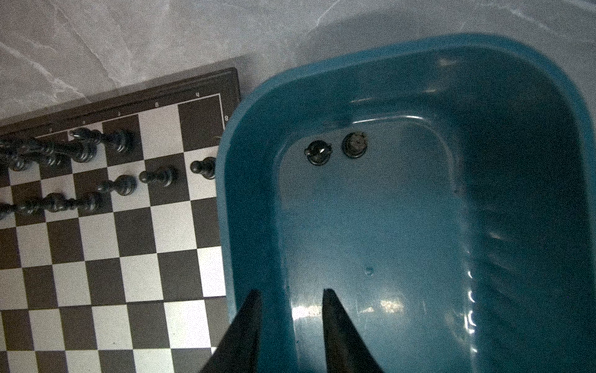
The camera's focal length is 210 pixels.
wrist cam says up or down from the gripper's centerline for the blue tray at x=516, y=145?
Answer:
up
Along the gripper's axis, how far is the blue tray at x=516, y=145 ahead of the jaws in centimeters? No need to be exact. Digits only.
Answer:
4
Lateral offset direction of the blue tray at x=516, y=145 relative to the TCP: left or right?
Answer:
right
